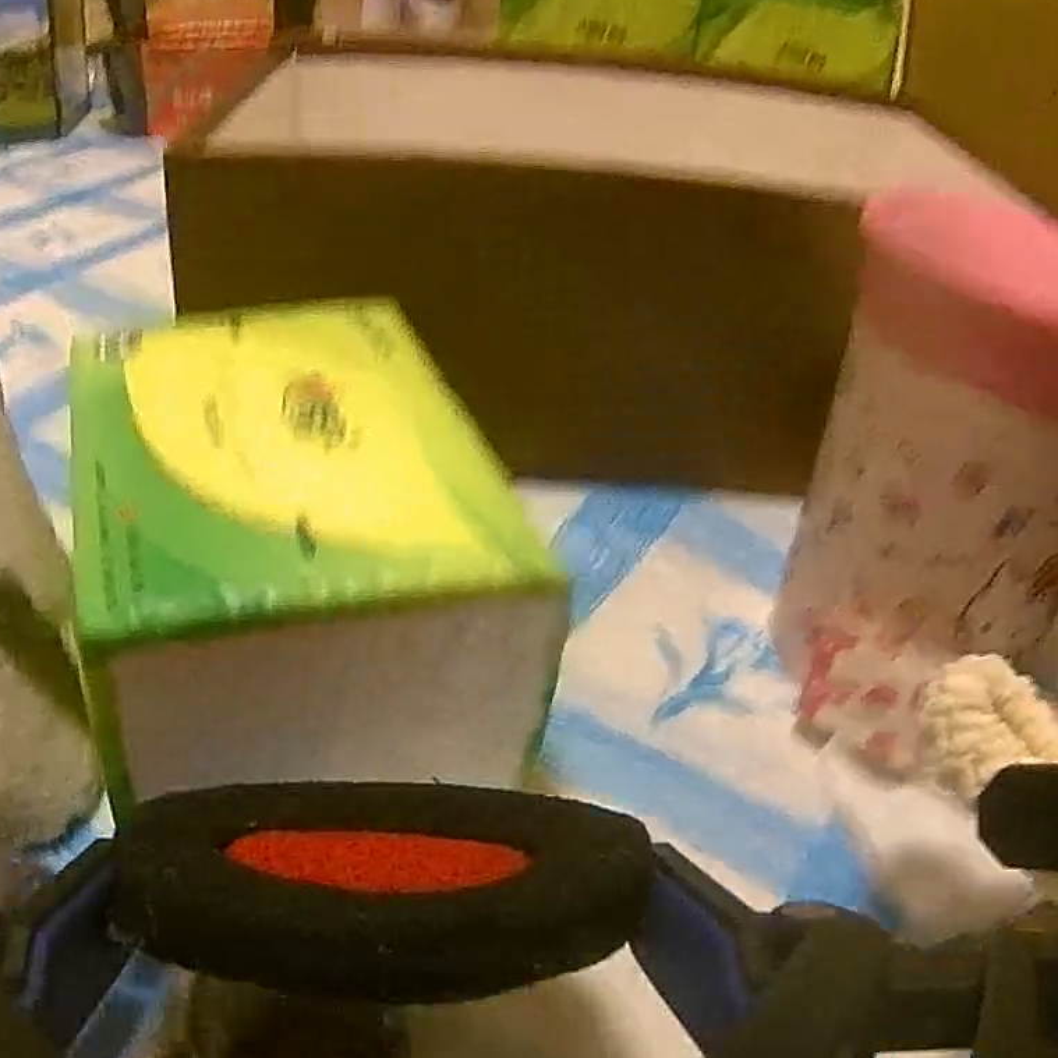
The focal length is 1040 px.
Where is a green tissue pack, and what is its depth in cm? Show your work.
Position in the image: (314, 583)
Endpoints: (73, 566), (538, 536)
Apparent size = √((538 - 73)² + (566 - 536)²) = 466 px
Physical size ≈ 9.4 cm
Depth = focal length · physical size / apparent size = 1040 · 9.4 / 466 = 21.0 cm
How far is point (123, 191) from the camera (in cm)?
64.3
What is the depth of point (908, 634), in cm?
25.3
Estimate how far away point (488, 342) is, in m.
0.332
